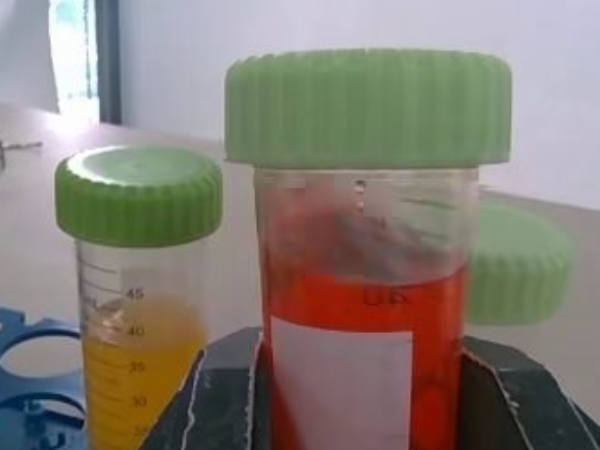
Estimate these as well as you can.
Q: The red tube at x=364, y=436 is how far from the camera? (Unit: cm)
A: 7.8 cm
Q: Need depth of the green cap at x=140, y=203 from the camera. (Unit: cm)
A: 14.1 cm
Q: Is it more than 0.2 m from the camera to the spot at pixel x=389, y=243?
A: no
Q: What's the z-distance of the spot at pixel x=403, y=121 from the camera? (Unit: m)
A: 0.071 m
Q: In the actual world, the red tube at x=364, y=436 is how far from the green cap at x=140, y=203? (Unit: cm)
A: 8.0 cm
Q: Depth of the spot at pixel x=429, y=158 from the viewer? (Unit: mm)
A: 72 mm
